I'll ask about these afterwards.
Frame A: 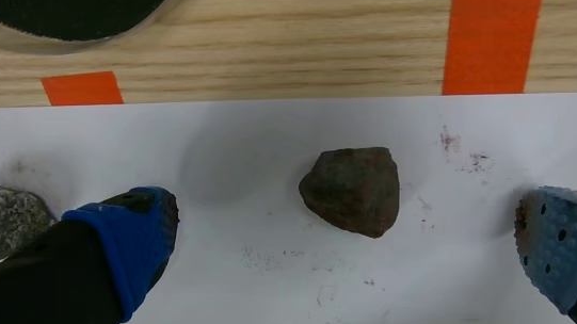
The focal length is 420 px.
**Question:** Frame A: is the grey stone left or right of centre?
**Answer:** left

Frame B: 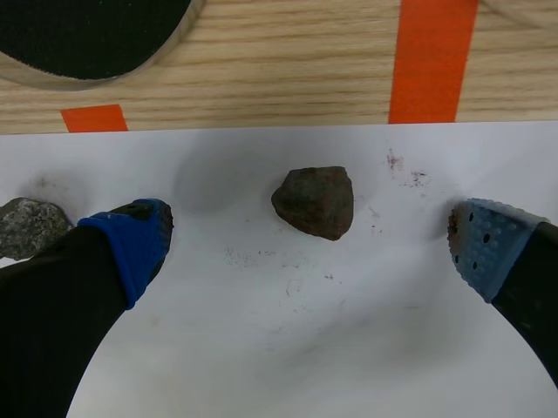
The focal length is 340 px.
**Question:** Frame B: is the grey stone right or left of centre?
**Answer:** left

